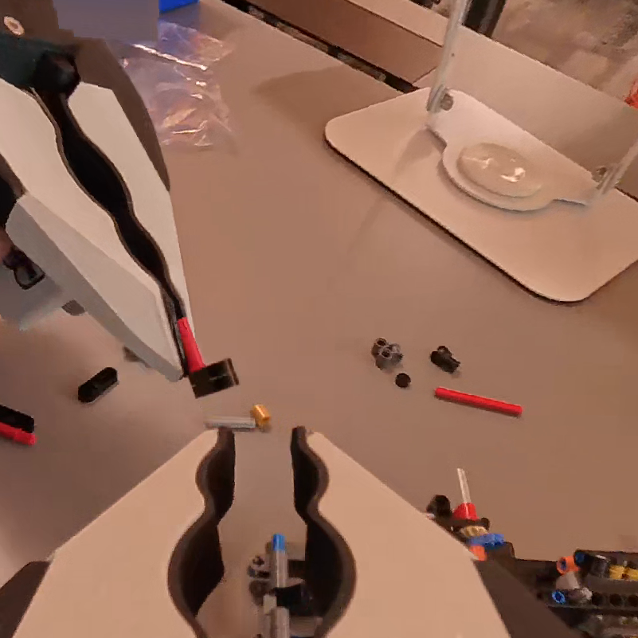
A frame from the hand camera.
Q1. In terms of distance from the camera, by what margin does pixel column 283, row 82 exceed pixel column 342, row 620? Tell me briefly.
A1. 49.5cm more distance.

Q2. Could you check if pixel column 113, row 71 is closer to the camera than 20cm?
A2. No

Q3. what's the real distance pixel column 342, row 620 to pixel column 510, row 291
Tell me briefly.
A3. Close to 38.1cm.

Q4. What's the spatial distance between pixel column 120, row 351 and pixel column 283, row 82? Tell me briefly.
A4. About 32.1cm.

